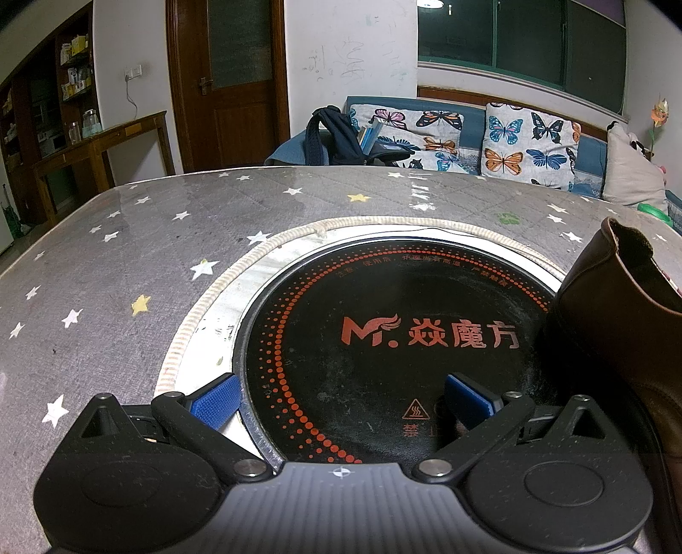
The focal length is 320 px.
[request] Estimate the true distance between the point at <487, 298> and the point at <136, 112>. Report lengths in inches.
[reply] roughly 102.5 in
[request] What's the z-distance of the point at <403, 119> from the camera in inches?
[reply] 55.7 in, roughly.
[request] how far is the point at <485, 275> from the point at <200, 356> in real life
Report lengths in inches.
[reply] I get 8.3 in.
